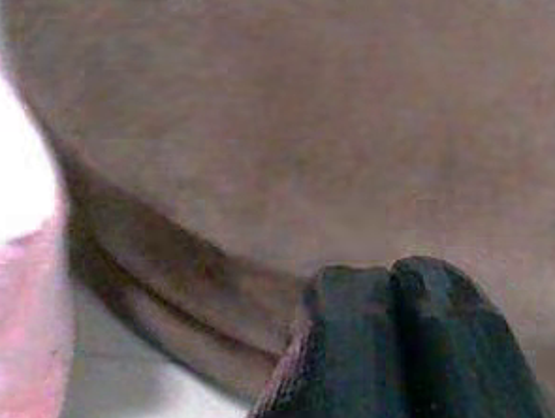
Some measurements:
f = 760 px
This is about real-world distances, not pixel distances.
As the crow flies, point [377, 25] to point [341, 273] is 0.49m.
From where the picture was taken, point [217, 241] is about 0.50m away.
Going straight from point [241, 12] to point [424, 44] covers 0.13m.
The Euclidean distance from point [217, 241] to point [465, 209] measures 0.16m.
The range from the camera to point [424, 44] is 0.54m.
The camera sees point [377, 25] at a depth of 0.55m.
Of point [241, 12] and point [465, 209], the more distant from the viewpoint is point [241, 12].
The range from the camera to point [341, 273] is 0.09m.
